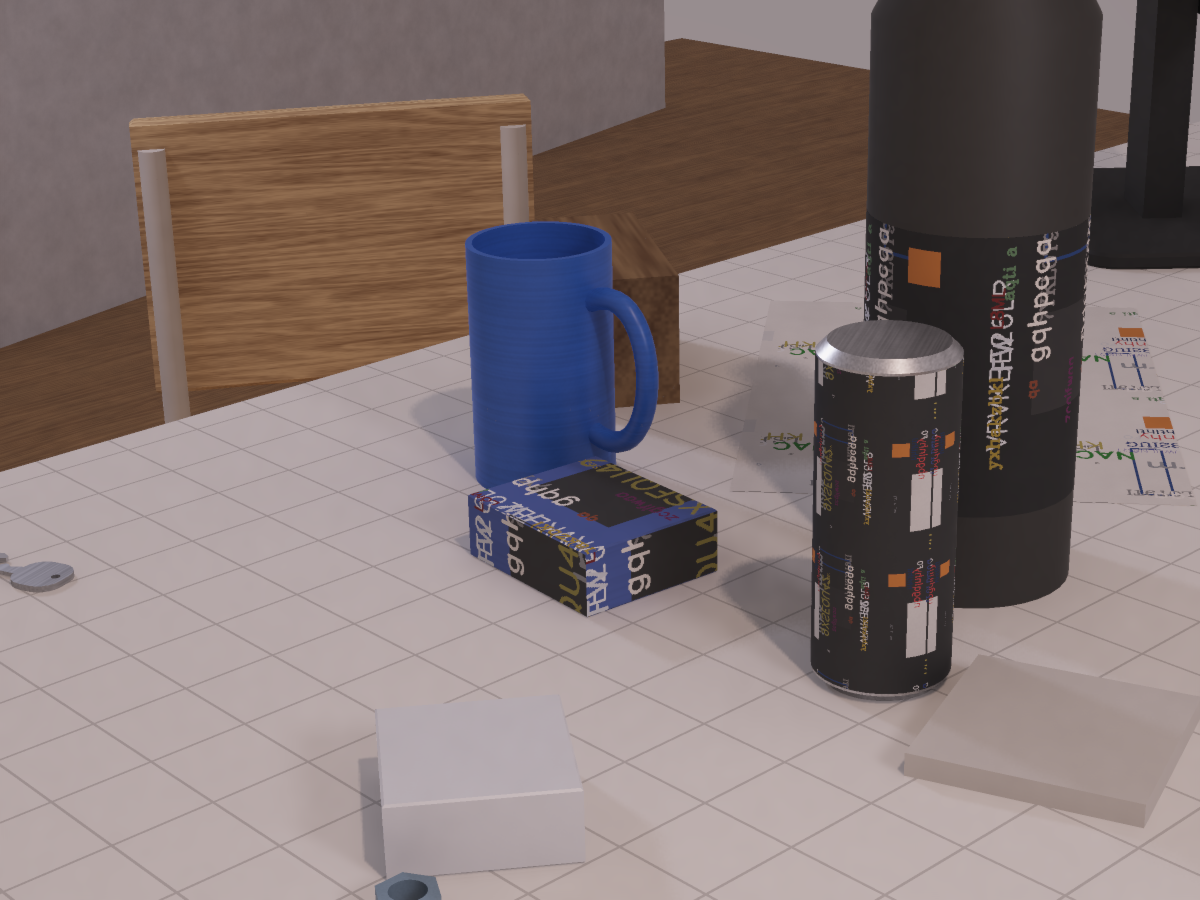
| depth to the can at 885,507 | 77.0 centimetres |
| point-to-point distance the tile at 1056,739–the mug at 549,350 | 31.6 centimetres |
| the mug at 549,350 z-depth | 96.7 centimetres |
| camera depth of the tile at 1056,739 | 75.4 centimetres |
| the box at 593,534 depth from viewpoint | 88.1 centimetres |
| depth of the surface at 319,295 | 233.0 centimetres |
